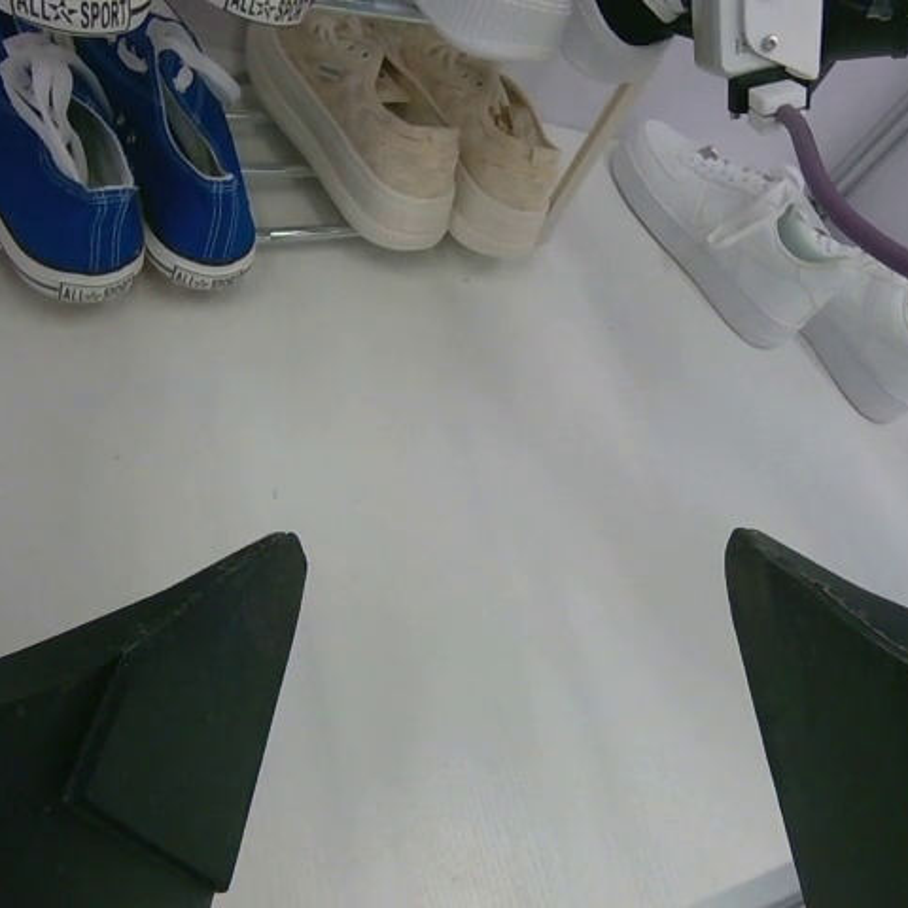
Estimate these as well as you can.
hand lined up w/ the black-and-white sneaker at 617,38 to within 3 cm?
No.
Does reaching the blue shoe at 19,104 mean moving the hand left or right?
left
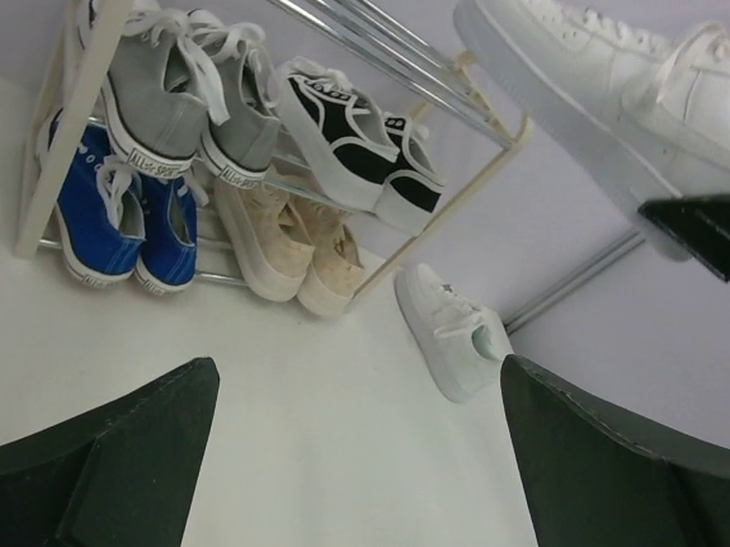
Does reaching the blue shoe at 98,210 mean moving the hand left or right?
left
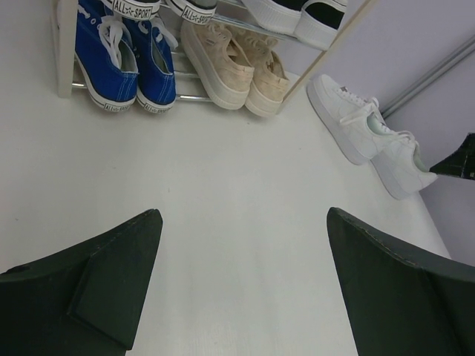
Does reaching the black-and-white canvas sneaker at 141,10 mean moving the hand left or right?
left
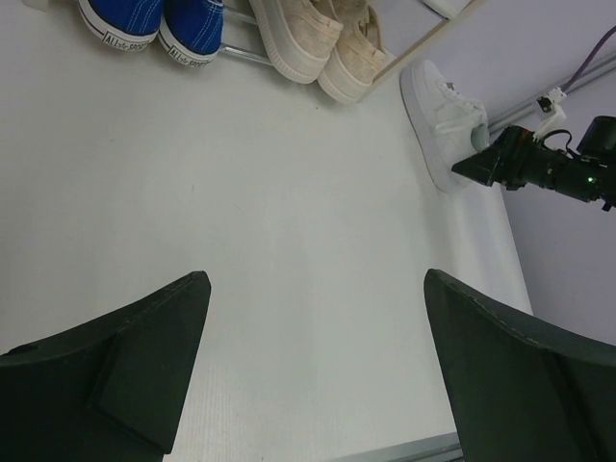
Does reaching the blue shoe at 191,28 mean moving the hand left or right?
left
